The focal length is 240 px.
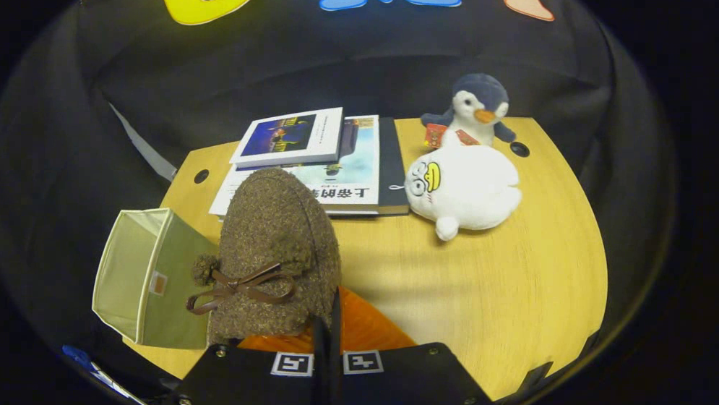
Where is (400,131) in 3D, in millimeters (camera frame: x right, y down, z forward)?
(111, -207, 585)

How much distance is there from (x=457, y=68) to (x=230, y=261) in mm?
646

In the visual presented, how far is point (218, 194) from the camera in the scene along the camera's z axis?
431 mm

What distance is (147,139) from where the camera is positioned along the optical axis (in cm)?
67.1

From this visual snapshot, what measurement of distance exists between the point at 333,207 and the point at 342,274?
5.14 inches

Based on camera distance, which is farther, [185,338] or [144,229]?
[144,229]

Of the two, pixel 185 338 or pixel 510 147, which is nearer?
pixel 185 338

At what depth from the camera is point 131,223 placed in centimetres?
32.7

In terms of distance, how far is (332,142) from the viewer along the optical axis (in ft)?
1.410

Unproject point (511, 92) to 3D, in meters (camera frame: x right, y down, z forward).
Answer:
(0.444, -0.341, 0.495)

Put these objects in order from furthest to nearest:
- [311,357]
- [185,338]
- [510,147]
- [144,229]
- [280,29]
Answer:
[510,147] → [280,29] → [144,229] → [185,338] → [311,357]

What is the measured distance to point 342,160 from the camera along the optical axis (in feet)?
1.435

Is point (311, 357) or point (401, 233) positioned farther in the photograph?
point (401, 233)

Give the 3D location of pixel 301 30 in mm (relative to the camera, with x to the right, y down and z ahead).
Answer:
(-121, -475, 414)

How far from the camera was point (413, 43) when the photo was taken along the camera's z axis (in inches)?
17.16

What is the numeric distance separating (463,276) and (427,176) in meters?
0.198

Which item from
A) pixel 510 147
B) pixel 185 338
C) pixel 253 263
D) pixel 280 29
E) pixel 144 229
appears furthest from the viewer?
pixel 510 147

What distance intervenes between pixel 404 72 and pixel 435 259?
1.637 ft

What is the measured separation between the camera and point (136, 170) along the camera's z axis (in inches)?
25.85

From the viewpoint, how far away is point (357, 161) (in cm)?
43.1

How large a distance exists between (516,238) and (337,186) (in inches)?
13.87

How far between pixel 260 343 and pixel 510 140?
1.569 feet

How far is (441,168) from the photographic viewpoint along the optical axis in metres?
0.348
